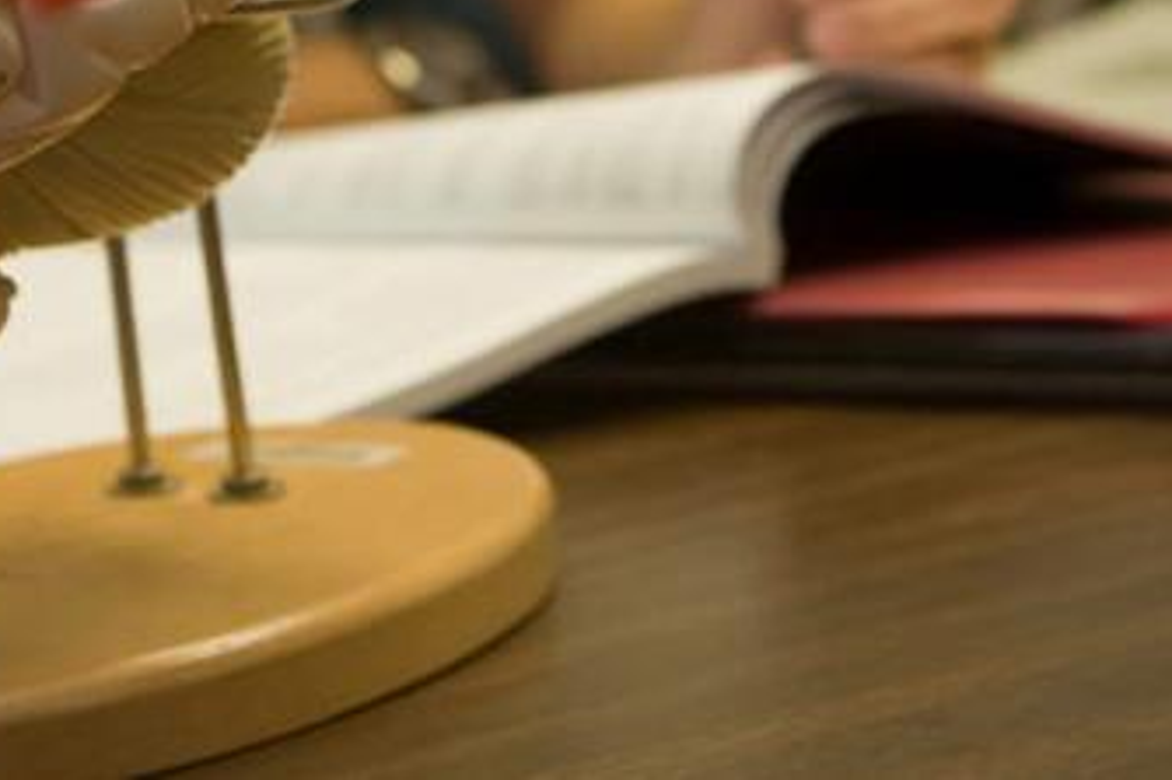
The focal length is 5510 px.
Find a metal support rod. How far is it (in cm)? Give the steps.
Pixel: (229, 365)
Endpoints: (204, 201), (250, 498)
Span in the image = sqrt((250 - 204)^2 + (498 - 201)^2) = 301 px
Physical span: about 5.6 cm
Distance from the camera = focal length * physical span / span in the image = 5510 * 5.6 / 301 = 102.5 cm
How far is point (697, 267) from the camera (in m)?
1.158
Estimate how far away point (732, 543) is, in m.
1.040
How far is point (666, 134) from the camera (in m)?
1.199
